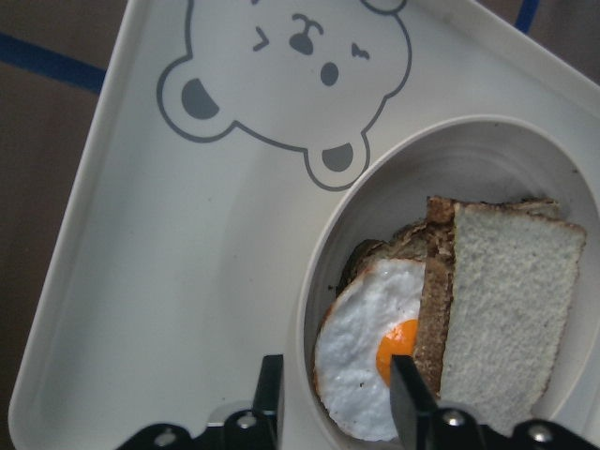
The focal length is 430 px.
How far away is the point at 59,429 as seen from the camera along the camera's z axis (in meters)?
0.188

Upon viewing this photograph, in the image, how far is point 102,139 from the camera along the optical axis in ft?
0.582

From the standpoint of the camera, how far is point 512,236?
208 mm

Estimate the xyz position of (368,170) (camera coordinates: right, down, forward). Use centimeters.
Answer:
(3.4, -2.9, 22.2)

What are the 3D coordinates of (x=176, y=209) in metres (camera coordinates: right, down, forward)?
(-0.056, -0.008, 0.193)

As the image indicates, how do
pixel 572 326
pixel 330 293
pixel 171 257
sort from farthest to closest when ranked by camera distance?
1. pixel 572 326
2. pixel 330 293
3. pixel 171 257

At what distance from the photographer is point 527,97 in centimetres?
25.4

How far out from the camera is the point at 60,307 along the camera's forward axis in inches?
7.12

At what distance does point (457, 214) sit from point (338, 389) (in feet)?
0.328

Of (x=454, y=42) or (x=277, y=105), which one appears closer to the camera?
(x=277, y=105)

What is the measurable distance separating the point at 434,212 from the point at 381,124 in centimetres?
5.3

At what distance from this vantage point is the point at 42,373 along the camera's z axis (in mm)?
181

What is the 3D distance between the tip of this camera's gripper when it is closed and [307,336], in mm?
61

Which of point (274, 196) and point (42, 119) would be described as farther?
point (274, 196)

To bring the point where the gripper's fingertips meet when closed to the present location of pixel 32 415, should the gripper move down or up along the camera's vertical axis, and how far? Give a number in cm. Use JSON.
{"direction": "down", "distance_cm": 2.1}

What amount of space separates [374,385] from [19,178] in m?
0.180

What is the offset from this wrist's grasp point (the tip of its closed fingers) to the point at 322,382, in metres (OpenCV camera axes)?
(-0.003, 0.017, 0.048)

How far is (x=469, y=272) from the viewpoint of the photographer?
201 mm

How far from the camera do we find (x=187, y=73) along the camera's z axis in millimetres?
186

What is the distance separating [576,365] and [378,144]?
215 mm

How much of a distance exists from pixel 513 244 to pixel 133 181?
17.7 cm

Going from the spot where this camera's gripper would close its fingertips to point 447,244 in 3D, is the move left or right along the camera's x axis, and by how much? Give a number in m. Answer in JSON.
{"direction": "right", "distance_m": 0.054}

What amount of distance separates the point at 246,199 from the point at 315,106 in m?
0.056

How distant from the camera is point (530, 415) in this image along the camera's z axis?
25.4cm

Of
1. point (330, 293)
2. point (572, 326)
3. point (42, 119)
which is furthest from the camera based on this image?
point (572, 326)

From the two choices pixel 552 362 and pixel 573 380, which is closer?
pixel 552 362

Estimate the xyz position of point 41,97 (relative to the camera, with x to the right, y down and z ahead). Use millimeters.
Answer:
(-102, -50, 169)
